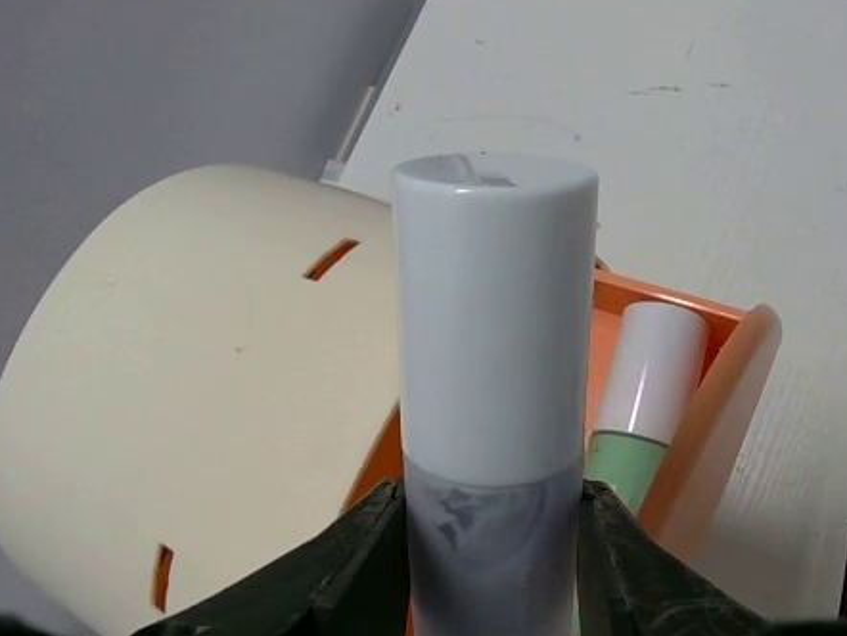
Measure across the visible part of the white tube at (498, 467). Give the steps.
True span ≈ 2.9 cm
Endpoints: (405, 467), (581, 467)
Span in the image = 581 - 405 = 176 px
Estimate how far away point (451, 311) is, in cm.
10.9
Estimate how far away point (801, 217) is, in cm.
45.5
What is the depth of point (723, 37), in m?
0.512
